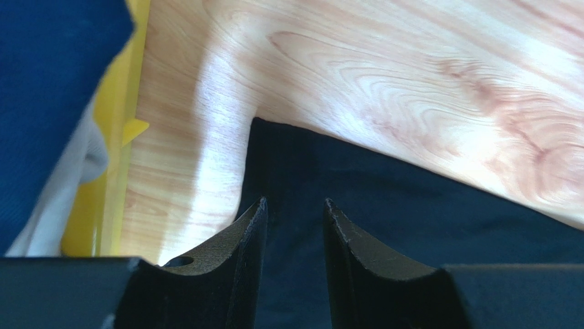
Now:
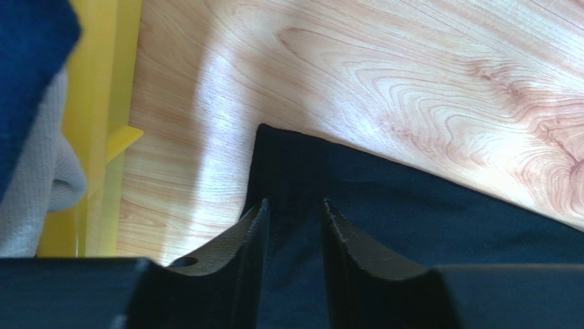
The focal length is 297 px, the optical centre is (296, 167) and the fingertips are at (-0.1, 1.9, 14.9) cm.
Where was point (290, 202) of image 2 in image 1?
[282, 190]
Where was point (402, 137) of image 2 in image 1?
[382, 129]
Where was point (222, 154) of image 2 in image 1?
[220, 146]
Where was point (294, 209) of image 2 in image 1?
[286, 197]
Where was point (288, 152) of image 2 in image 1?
[280, 144]
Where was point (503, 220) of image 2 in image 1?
[477, 206]
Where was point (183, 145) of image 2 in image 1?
[184, 138]
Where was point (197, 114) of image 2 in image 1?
[197, 109]
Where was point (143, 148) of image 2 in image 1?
[147, 140]
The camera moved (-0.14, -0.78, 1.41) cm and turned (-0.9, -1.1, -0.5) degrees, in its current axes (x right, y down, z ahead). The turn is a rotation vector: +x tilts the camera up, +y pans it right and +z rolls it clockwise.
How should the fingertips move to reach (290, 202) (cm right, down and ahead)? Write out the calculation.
In image 1: (282, 190)
Lens distortion: small
Corrected for the turn = (282, 190) rotated by (0.9, 1.1, 0.5) degrees = (288, 185)
Parallax in y = 185 − 202 = -17 px
Pixels from centre = 185 − 167 = 18 px
Depth = (focal length × move down − pixels from centre × move ahead) / parallax = (297 × (-0.78) − 18 × 1.41) / (-17) = (-231.66 − 25.38) / (-17) = -257.04 / (-17) = 15.1 cm
Right of the camera = (x − centre x) × depth / focal length = (290 − 296) × 15.1 / 297 = -0.3 cm
Down from the camera = (y − centre y) × depth / focal length = (202 − 167) × 15.1 / 297 = 1.8 cm
From the fingertips = (right, down, depth) − fingertips = (-0.3, 1.8, 15.1) − (-0.1, 1.9, 14.9) = (-0.2, -0.1, 0.2) cm
Would closing now pinch that exact spot? yes
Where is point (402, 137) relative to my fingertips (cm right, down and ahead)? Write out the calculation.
In image 1: (382, 129)
Lens distortion: small
Corrected for the turn = (382, 129) rotated by (0.9, 1.1, 0.5) degrees = (389, 125)
Parallax in x = 389 − 402 = -13 px
Pixels from centre = 389 − 296 = 93 px
Depth = (focal length × move right − pixels from centre × move ahead) / parallax = (297 × (-0.14) − 93 × 1.41) / (-13) = (-41.58 − 131.13) / (-13) = -172.71 / (-13) = 13.3 cm
Right of the camera = (x − centre x) × depth / focal length = (402 − 296) × 13.3 / 297 = 4.7 cm
Down from the camera = (y − centre y) × depth / focal length = (137 − 167) × 13.3 / 297 = -1.3 cm
From the fingertips = (right, down, depth) − fingertips = (4.7, -1.3, 13.3) − (-0.1, 1.9, 14.9) = (4.8, -3.2, -1.6) cm
Would closing now pinch that exact spot? no
